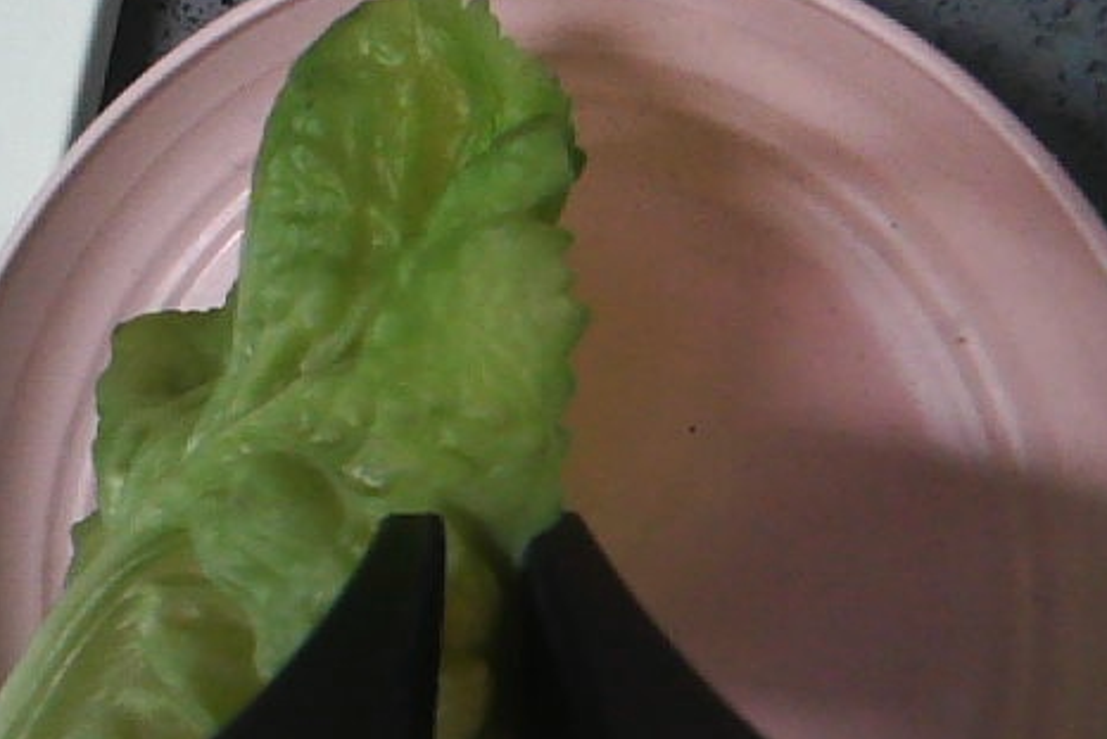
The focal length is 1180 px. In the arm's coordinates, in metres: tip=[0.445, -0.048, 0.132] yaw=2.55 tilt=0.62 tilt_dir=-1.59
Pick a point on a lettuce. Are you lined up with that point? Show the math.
Lettuce: pixel (376, 374)
Where the gripper would land if lowered straight down: (482, 604)
Gap right in the picture ≈ -0.014 m
Gap up in the picture ≈ 0.024 m
Picture right, in the arm's axes = (cos(yaw), sin(yaw)) = (cos(2.55), sin(2.55)) = (-0.830, 0.558)
Picture up, in the arm's axes = (-sin(yaw), cos(yaw)) = (-0.558, -0.830)
Move = gap right × picture right + gap up × picture up = -0.014 × (-0.830, 0.558) + 0.024 × (-0.558, -0.830) = (-0.002, -0.028) m
Goal = tip + move = (0.445, -0.048) + (-0.002, -0.028) = (0.443, -0.076) m
Distance to move = √((-0.002)² + (-0.028)²) = 0.028 m
Lined up (within 0.02 m)? 0.028 ≥ 0.02, so no
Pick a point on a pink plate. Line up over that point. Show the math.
Pink plate: pixel (889, 457)
Where the gripper would land if lowered straight down: (482, 604)
Gap right in the picture ≈ 0.038 m
Gap up in the picture ≈ 0.017 m
Picture right, in the arm's axes = (cos(yaw), sin(yaw)) = (cos(2.55), sin(2.55)) = (-0.830, 0.558)
Picture up, in the arm's axes = (-sin(yaw), cos(yaw)) = (-0.558, -0.830)
Move = gap right × picture right + gap up × picture up = 0.038 × (-0.830, 0.558) + 0.017 × (-0.558, -0.830) = (-0.041, 0.007) m
Goal = tip + move = (0.445, -0.048) + (-0.041, 0.007) = (0.404, -0.041) m
Distance to move = √((-0.041)² + 0.007²) = 0.042 m
Lined up before moving (within 0.02 m)? 0.042 ≥ 0.02, so no
